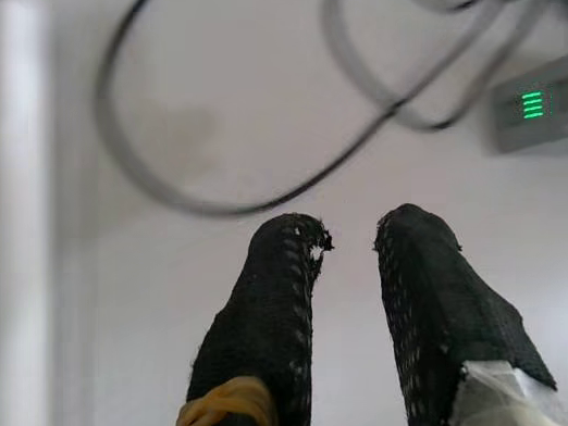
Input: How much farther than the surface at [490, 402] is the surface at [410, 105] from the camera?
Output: 230 millimeters
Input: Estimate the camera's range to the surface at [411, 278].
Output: 72 millimeters
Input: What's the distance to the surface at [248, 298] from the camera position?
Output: 67 millimeters
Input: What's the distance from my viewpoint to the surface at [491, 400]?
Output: 60 millimeters
